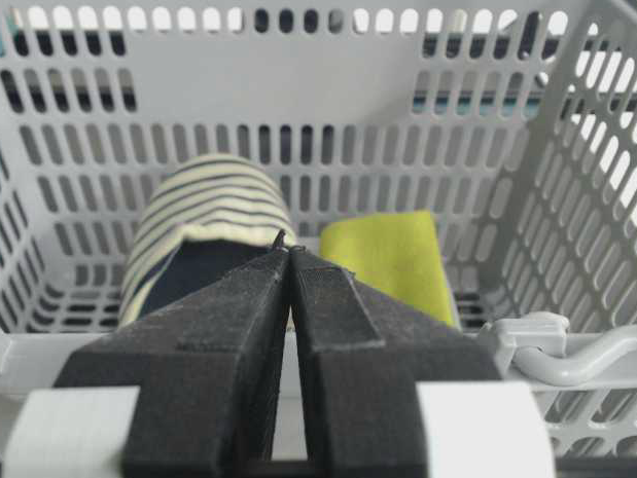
The photo places the point at (396, 64) at a depth of 47 cm.
Measured from the camera, the point at (266, 57) is 46 cm away.
Measured from the camera, the point at (57, 200) is 53 cm away.
The range from the camera to the point at (220, 24) is 44 cm.
